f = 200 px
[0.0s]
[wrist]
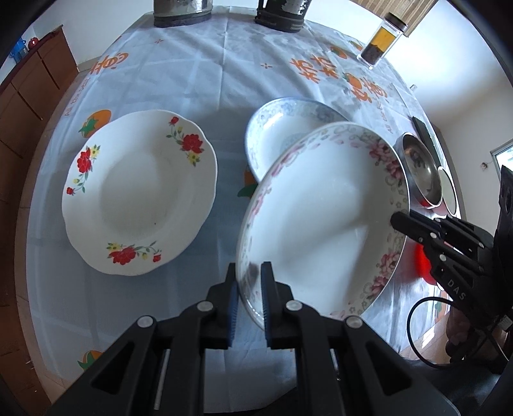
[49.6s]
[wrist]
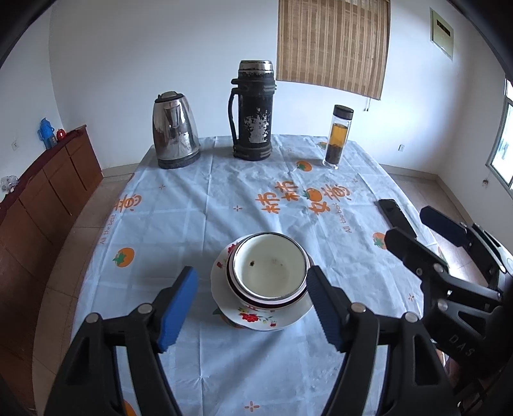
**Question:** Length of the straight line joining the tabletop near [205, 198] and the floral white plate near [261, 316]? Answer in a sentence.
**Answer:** The distance separating the tabletop near [205, 198] and the floral white plate near [261, 316] is roughly 329 millimetres.

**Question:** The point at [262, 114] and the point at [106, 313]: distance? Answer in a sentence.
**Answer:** The actual distance between the point at [262, 114] and the point at [106, 313] is close to 630 millimetres.

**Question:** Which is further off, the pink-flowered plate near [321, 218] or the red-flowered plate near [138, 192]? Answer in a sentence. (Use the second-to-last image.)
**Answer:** Between the pink-flowered plate near [321, 218] and the red-flowered plate near [138, 192], the greater distance from the camera belongs to the red-flowered plate.

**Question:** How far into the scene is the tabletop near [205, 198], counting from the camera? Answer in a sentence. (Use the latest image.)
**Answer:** The estimated depth of the tabletop near [205, 198] from the camera is 492 millimetres.

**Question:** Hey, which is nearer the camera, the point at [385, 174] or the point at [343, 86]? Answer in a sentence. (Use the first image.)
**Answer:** The point at [385, 174] and the point at [343, 86] differ in depth, and the closer of them is the point at [385, 174].

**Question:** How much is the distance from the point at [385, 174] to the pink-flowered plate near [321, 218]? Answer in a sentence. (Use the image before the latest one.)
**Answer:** The point at [385, 174] and the pink-flowered plate near [321, 218] are 77 millimetres apart.

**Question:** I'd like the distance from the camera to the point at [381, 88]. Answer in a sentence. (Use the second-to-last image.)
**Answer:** Relative to the camera, the point at [381, 88] sits at a depth of 341 millimetres.

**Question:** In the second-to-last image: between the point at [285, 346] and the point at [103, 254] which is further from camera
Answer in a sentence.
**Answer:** Between the point at [285, 346] and the point at [103, 254], the one lying at greater depth is the point at [103, 254].

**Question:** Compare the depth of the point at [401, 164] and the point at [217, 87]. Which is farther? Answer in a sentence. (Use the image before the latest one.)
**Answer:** Ranking the point at [401, 164] and the point at [217, 87] by depth, the farther comes out as the point at [217, 87].

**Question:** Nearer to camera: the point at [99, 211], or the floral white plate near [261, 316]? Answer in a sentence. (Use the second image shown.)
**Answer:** Looking at the point at [99, 211] and the floral white plate near [261, 316], what sits nearer the lens is the floral white plate near [261, 316].

